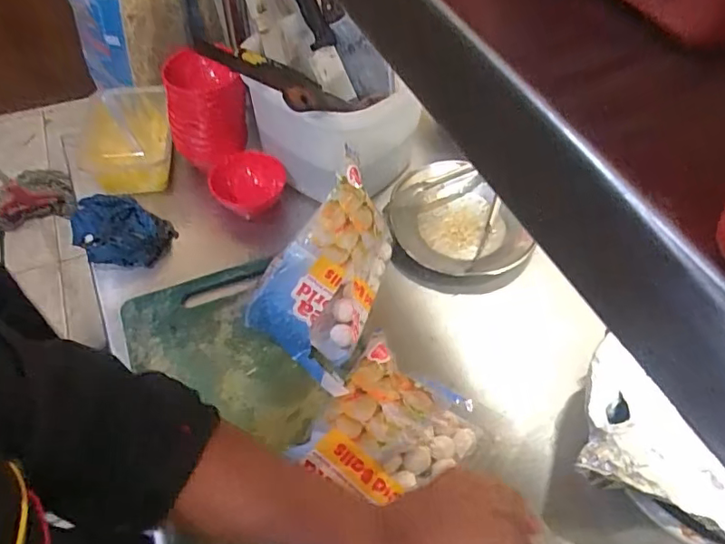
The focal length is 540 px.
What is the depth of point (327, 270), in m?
0.559
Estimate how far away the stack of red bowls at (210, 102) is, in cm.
74.1
